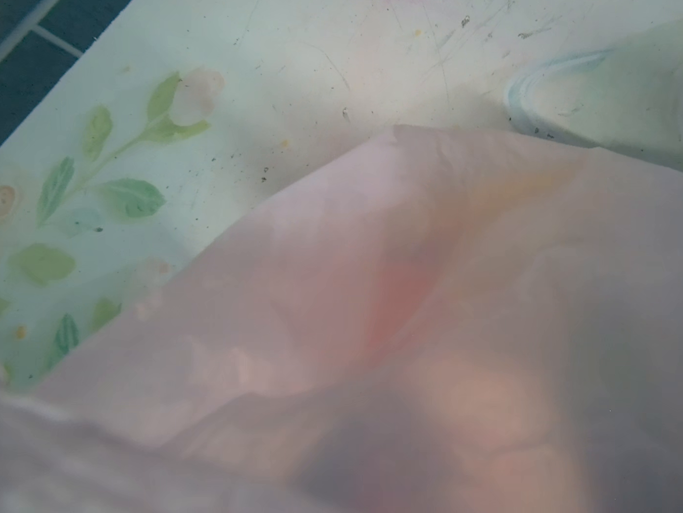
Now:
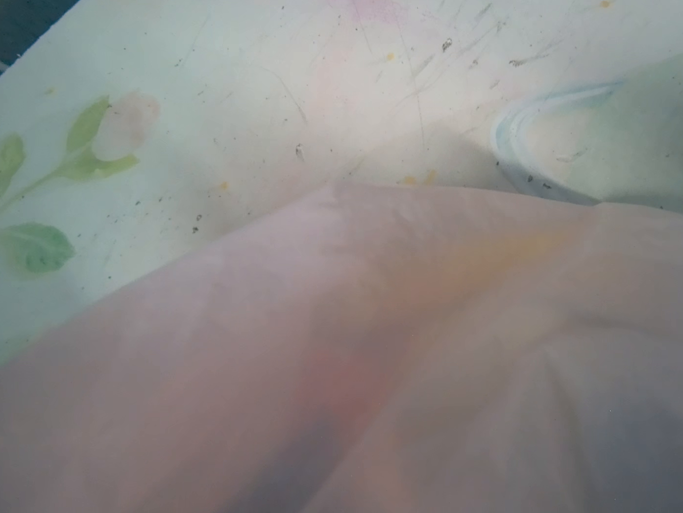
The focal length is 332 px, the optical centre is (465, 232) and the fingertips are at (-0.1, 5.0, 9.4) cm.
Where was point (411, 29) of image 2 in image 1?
[435, 8]
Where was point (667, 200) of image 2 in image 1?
[647, 144]
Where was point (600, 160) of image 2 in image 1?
[593, 114]
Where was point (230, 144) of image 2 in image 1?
[286, 109]
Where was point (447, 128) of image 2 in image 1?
[467, 91]
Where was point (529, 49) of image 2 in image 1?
[535, 24]
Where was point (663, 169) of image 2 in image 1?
[644, 120]
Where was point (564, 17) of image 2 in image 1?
out of view
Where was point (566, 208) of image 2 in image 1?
[567, 150]
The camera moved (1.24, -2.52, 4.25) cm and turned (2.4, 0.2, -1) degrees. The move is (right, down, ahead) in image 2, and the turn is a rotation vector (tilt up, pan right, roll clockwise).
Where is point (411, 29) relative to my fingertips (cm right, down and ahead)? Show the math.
Same point in image 1: (435, 8)
Lens distortion: small
With the camera's turn undone = (435, 8) rotated by (-2.4, -0.2, 1) degrees = (438, 27)
Parallax in x = 438 − 411 = 27 px
Pixels from centre = 438 − 465 = -27 px
Depth = (focal length × move right − pixels from centre × move ahead) / parallax = (332 × 1.24 − (-27) × 4.25) / 27 = (411.68 − (-114.75)) / 27 = 526.43 / 27 = 19.5 cm
Right of the camera ≈ -3.2 cm
Down from the camera ≈ -11.3 cm
From the fingertips = (right, down, depth) − fingertips = (-3.2, -11.3, 19.5) − (-0.1, 5.0, 9.4) = (-3.1, -16.3, 10.1) cm
If I closed now, would that point be between the fingertips? no
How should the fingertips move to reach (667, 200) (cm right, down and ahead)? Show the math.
Same point in image 1: (647, 144)
Lens distortion: small, but non-square pixels can throw off triangulation
Depth by eye ≈ 16.0 cm
Right of the camera = (x − centre x) × depth / focal length = (667 − 465) × 16.0 / 332 = 9.7 cm
Down from the camera = (y − centre y) × depth / focal length = (200 − 232) × 16.0 / 332 = -1.5 cm
From the fingertips = (right, down, depth) − fingertips = (9.7, -1.5, 16.0) − (-0.1, 5.0, 9.4) = (9.8, -6.5, 6.6) cm
If I closed now, would that point be between the fingertips? no
